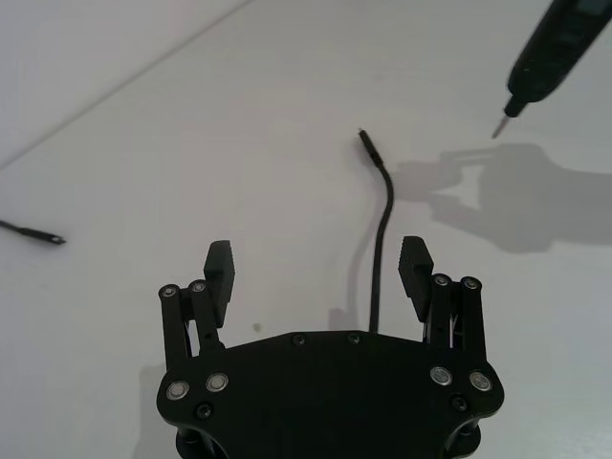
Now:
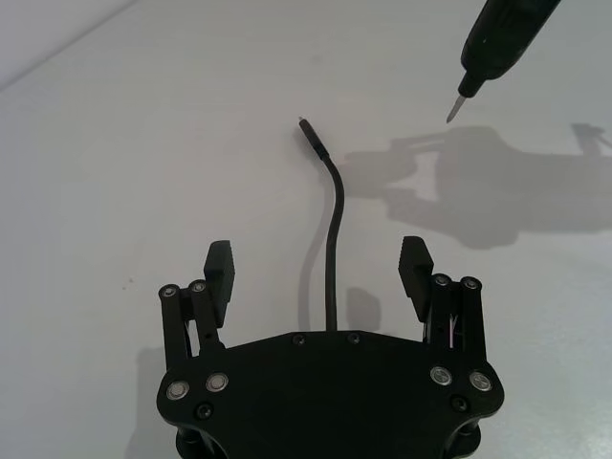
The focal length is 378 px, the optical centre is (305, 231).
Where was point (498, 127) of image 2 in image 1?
[545, 145]
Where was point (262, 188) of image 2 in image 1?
[322, 190]
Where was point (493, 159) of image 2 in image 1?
[537, 174]
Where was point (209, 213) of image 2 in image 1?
[276, 208]
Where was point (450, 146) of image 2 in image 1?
[497, 160]
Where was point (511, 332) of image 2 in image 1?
[538, 328]
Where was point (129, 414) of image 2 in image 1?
hidden
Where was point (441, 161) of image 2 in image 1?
[487, 173]
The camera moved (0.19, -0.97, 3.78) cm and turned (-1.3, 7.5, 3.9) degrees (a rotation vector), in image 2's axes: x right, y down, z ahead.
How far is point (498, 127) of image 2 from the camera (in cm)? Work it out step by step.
In image 1: (545, 145)
Lens distortion: small
With the camera's turn undone = (545, 145) rotated by (1.3, -7.5, -3.9) degrees = (476, 129)
Parallax in x = 476 - 498 = -22 px
Pixels from centre = 476 - 305 = 171 px
Depth = (focal length * move right - pixels from centre * move ahead) / parallax = (378 * 0.19 - 171 * 3.78) / (-22) = (71.82 - 646.38) / (-22) = -574.56 / (-22) = 26.1 cm
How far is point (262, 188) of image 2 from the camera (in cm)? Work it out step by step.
In image 1: (322, 190)
Lens distortion: small
With the camera's turn undone = (322, 190) rotated by (1.3, -7.5, -3.9) degrees = (269, 182)
Parallax in x = 269 - 262 = 7 px, too small to triangulate
Depth ~ 26.9 cm
